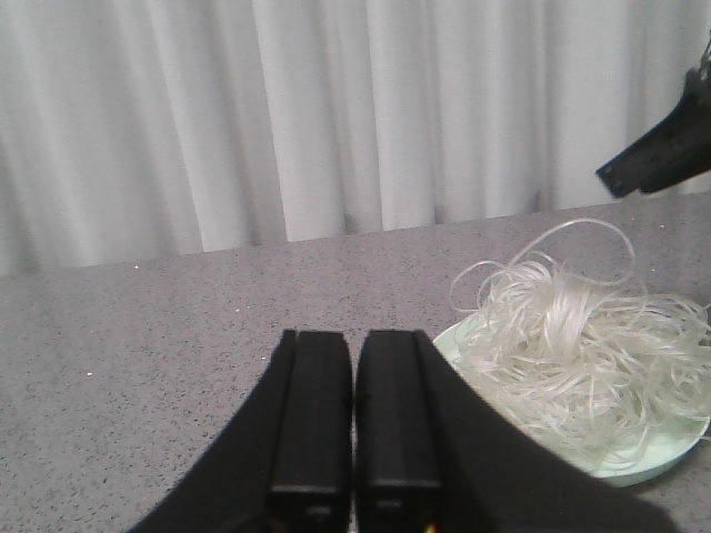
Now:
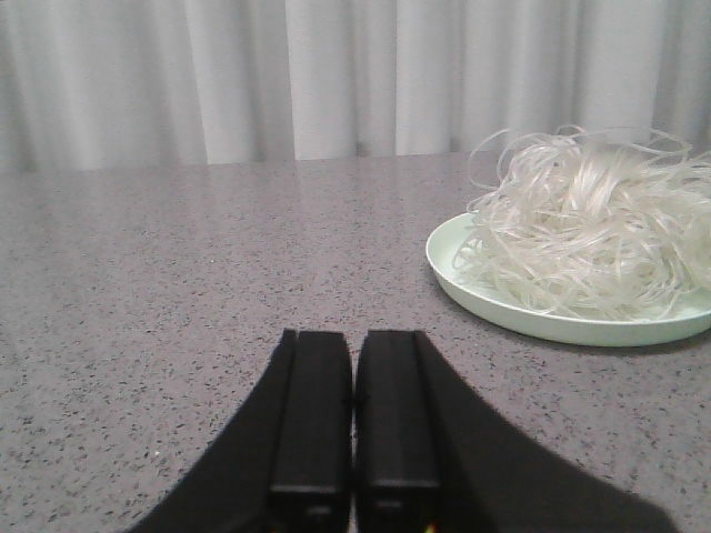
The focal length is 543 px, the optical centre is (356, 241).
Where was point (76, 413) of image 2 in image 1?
out of view
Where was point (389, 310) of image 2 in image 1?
hidden
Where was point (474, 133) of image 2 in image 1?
[457, 201]
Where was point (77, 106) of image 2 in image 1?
[73, 204]
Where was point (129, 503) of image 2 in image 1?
out of view
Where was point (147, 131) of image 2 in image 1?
[142, 221]
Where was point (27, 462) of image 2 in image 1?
out of view
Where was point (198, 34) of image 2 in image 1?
[186, 133]
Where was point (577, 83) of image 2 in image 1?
[550, 149]
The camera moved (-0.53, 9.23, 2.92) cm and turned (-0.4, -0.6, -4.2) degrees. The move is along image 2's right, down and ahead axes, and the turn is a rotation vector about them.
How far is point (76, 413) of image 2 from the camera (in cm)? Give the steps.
Same point in image 1: out of view, so can't triangulate
Estimated depth: about 25.3 cm
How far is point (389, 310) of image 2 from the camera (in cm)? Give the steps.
Same point in image 1: hidden, so can't triangulate
Estimated depth: about 32.6 cm
